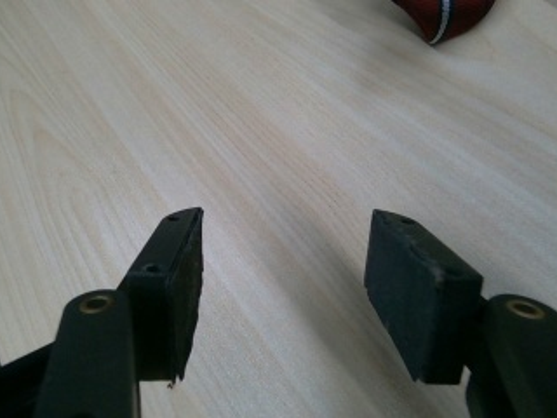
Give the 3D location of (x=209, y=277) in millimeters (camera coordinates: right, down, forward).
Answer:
(-28, 27, 149)

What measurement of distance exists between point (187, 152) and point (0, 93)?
148 mm

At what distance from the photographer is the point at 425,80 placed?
0.150 metres

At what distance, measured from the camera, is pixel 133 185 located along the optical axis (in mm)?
172

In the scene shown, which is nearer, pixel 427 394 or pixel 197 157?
pixel 427 394

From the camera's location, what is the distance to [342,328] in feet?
0.431

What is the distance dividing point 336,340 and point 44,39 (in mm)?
243

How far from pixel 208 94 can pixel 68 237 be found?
9.5 centimetres

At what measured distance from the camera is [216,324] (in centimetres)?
14.3

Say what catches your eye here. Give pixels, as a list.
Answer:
- red bow tie (442,16)

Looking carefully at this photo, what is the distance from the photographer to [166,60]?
0.190m

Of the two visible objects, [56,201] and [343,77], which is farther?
[56,201]

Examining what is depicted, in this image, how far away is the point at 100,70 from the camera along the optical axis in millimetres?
201

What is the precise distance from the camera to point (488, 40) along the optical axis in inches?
5.83

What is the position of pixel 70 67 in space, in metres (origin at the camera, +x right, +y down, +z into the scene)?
(-0.120, -0.082, 0.209)

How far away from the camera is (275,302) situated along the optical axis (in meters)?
0.140

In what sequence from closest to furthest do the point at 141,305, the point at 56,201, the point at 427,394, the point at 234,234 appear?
1. the point at 141,305
2. the point at 427,394
3. the point at 234,234
4. the point at 56,201
